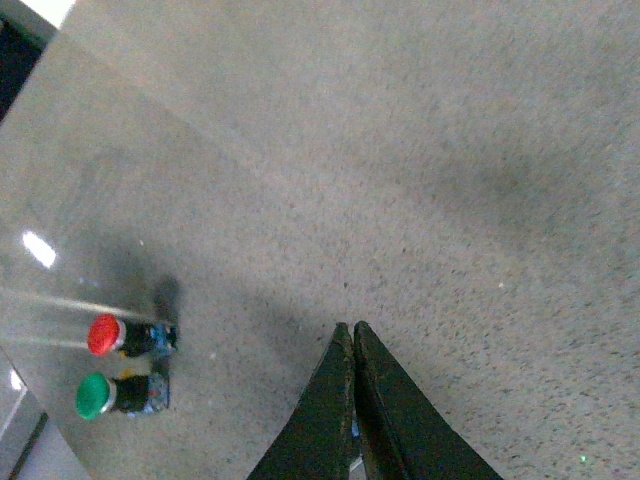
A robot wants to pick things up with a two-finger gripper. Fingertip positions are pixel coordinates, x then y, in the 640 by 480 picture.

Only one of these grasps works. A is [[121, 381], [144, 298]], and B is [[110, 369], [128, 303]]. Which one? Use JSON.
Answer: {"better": "B", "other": "blocked"}

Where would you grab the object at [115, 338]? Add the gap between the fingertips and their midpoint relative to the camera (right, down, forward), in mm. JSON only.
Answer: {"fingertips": [[120, 366], [135, 310]], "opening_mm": 53, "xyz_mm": [-183, 89, 376]}

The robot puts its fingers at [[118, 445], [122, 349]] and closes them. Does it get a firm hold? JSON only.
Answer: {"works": false, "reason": "blocked"}

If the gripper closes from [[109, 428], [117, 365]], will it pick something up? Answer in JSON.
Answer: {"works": true}

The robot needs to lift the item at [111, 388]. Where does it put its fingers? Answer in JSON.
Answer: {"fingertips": [[114, 429], [121, 364]]}

